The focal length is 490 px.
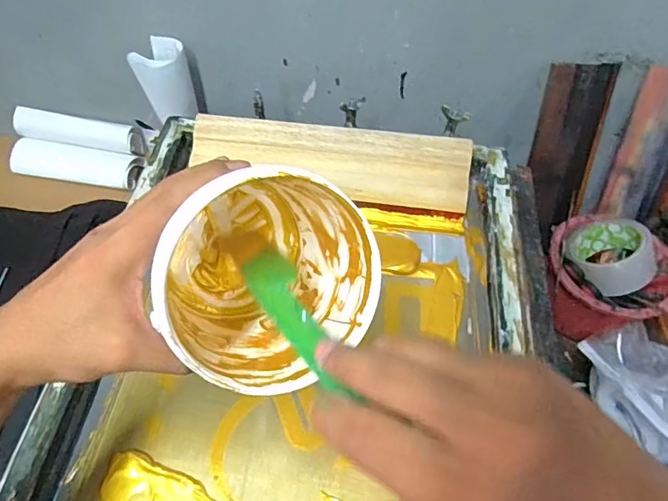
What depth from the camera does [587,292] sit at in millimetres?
619

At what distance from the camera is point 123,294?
0.265 meters

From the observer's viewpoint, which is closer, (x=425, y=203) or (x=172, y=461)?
(x=172, y=461)

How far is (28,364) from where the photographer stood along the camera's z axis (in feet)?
0.832

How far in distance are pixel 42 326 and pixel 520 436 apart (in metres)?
0.236

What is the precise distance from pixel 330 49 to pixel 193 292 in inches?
19.30

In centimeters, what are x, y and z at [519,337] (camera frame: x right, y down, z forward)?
(18.3, 8.5, 49.6)

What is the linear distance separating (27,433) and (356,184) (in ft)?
1.415

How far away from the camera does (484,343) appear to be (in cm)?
53.3

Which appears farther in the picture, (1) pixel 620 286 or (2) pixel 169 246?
(1) pixel 620 286

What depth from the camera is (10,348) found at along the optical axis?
253 mm

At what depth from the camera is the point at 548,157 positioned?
0.711 m

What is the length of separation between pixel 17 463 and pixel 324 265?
1.050 ft

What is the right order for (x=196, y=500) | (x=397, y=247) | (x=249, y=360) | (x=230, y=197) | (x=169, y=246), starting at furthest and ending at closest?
(x=397, y=247), (x=196, y=500), (x=230, y=197), (x=249, y=360), (x=169, y=246)

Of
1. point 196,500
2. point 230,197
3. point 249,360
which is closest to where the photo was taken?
point 249,360

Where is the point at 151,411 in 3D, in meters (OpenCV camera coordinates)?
(-0.182, 0.159, 0.483)

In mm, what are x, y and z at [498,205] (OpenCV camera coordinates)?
(194, -55, 588)

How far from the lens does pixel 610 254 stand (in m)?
0.691

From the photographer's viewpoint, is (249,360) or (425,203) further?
(425,203)

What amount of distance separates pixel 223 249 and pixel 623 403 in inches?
21.43

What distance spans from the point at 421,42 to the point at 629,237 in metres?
0.383

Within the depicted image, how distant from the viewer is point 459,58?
2.316 feet

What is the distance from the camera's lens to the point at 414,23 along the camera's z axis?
67.2cm
